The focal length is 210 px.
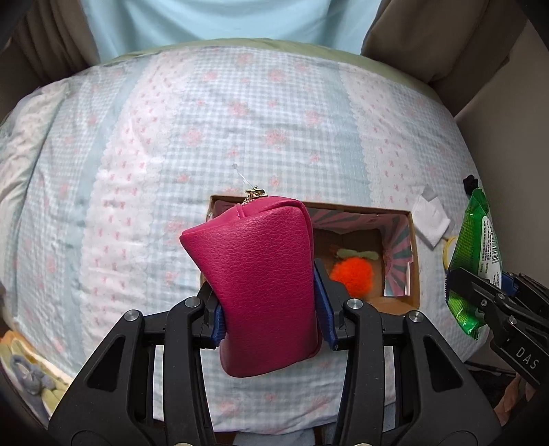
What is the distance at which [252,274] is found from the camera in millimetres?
87

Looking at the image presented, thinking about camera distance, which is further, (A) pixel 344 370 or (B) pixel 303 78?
(B) pixel 303 78

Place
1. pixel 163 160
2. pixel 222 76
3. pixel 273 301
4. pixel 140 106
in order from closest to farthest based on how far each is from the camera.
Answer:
1. pixel 273 301
2. pixel 163 160
3. pixel 140 106
4. pixel 222 76

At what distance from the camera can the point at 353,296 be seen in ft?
1.000

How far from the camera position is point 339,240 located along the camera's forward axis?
371 mm

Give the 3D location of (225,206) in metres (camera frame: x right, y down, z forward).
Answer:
(-0.068, -0.005, 0.286)

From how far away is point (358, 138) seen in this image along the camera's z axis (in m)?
0.448

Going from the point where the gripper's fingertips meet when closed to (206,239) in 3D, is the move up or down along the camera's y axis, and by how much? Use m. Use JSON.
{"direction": "up", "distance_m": 0.022}

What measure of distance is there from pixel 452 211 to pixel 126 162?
820mm

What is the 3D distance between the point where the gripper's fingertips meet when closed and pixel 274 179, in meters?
0.277

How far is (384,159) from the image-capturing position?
443 millimetres

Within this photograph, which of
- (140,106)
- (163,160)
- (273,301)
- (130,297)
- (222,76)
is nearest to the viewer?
(273,301)

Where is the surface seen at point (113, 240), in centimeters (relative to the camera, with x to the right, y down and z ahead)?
(-31.2, 5.8, 31.7)

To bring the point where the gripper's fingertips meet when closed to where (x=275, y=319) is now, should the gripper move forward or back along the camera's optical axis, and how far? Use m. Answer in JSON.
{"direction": "back", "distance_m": 0.042}

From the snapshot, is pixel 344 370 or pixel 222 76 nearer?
pixel 344 370

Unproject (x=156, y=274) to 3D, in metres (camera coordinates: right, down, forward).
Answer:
(-0.206, 0.112, 0.313)

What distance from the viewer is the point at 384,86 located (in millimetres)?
526

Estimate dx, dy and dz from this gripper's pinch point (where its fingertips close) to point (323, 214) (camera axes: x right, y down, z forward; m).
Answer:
(0.072, -0.029, 0.176)

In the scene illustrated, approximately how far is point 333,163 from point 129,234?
0.430 m

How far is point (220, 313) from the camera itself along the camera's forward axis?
0.080m

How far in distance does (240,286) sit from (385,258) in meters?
0.356

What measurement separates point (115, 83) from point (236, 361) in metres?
0.761

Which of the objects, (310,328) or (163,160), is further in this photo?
(163,160)

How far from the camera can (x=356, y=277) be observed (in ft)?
0.997

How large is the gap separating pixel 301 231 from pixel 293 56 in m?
0.624

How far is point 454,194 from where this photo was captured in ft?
1.467

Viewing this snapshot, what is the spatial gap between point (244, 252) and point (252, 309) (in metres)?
0.026
